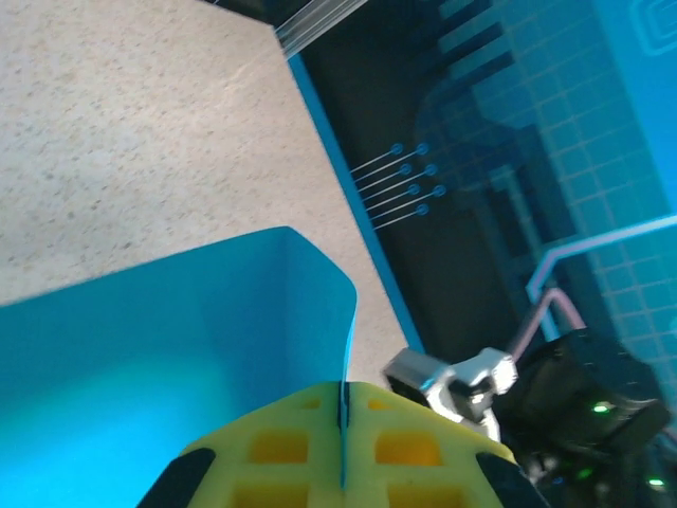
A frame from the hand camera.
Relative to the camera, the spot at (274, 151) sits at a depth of 56cm.
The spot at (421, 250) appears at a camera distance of 72cm.
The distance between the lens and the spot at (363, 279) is 64cm.
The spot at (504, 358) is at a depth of 24cm.
